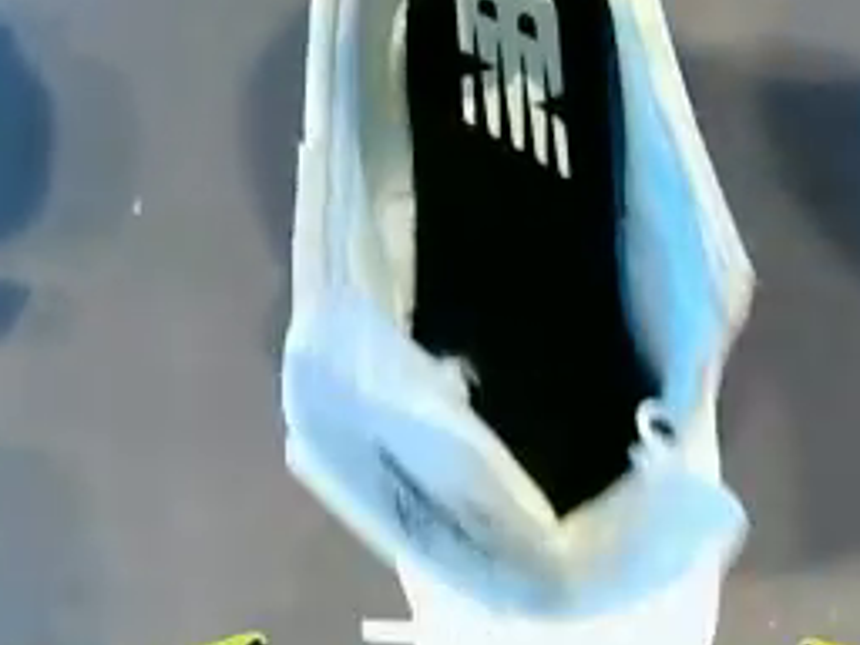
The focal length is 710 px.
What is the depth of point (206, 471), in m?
0.247
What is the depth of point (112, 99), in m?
0.212
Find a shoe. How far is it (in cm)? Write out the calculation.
Position in the image: (347, 203)
Opposite edges: (293, 240), (747, 253)
Size in pixels = sqrt((747 - 293)^2 + (253 - 240)^2) = 454 px
Real size: about 8.6 cm
Depth = focal length * real size / size in pixels = 710 * 8.6 / 454 = 13.4 cm
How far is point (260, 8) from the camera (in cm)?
20.5
